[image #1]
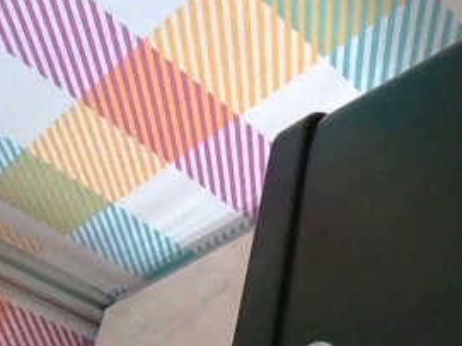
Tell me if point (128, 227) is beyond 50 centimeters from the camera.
Yes.
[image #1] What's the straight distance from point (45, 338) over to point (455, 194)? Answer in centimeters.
66.1 centimeters.
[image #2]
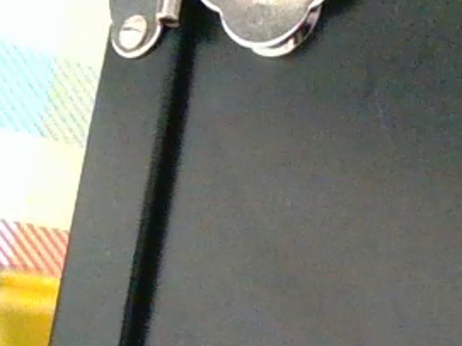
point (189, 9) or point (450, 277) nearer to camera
Point (450, 277).
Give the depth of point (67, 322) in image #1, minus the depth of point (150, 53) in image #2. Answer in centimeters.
65.1 centimeters.
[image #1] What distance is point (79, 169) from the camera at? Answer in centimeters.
60.1 centimeters.
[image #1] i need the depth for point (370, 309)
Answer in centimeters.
13.9 centimeters.
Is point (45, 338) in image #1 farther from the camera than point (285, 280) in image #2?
Yes.
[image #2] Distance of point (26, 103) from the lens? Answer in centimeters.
72.5 centimeters.
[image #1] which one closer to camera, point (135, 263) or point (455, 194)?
Point (455, 194).
